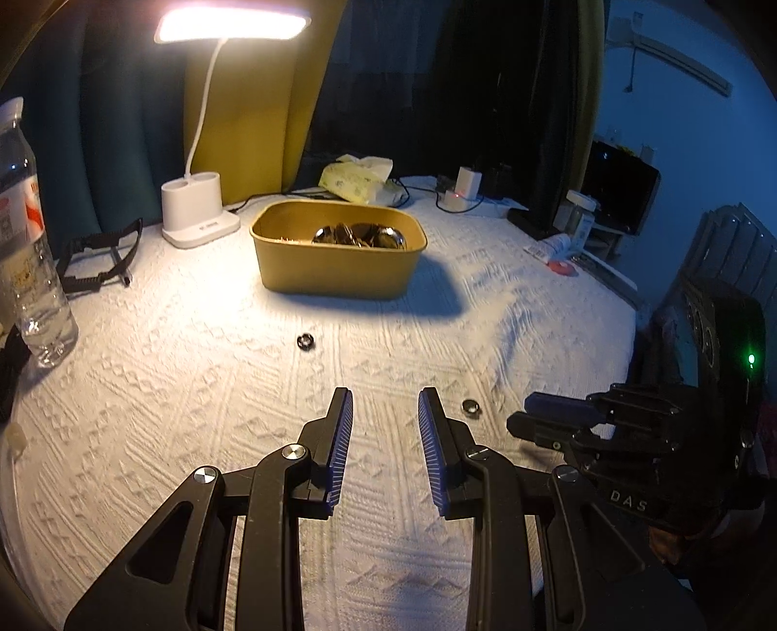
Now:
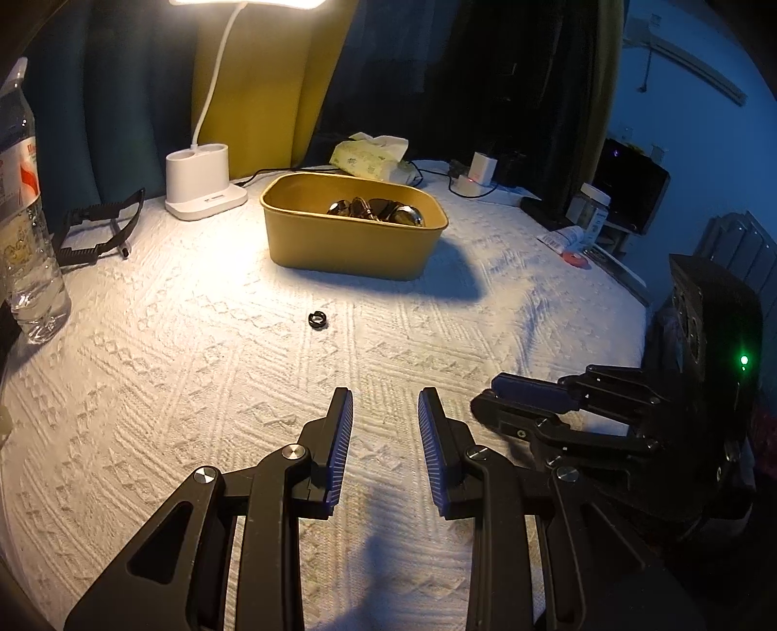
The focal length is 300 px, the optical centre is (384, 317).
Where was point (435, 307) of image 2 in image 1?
[417, 324]
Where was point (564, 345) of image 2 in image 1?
[546, 354]
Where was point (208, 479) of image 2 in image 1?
on the gripper
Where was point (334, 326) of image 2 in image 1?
[321, 347]
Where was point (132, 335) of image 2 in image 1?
[137, 359]
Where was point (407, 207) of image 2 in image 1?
[389, 230]
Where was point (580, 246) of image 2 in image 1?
[568, 253]
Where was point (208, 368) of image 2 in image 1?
[207, 388]
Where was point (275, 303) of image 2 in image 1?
[267, 327]
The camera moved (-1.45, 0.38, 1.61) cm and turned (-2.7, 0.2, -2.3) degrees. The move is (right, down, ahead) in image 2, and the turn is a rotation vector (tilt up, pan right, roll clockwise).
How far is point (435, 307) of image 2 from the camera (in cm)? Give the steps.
Same point in image 1: (417, 324)
Lens distortion: small
Without the rotation = (417, 324) rotated by (2.7, -0.2, 2.3) degrees = (416, 311)
Shift in x = 416 − 435 = -19 px
Pixels from centre = 416 − 384 = 32 px
Depth = (focal length × move right − pixels from centre × move ahead) ÷ shift = (300 × (-1.45) − 32 × 1.61) ÷ (-19) = (-435 − 51.52) ÷ (-19) = -486.52 ÷ (-19) = 25.6 cm
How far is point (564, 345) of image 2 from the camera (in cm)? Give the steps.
Same point in image 1: (546, 354)
Lens distortion: too large to triangulate
Depth ≈ 24.1 cm
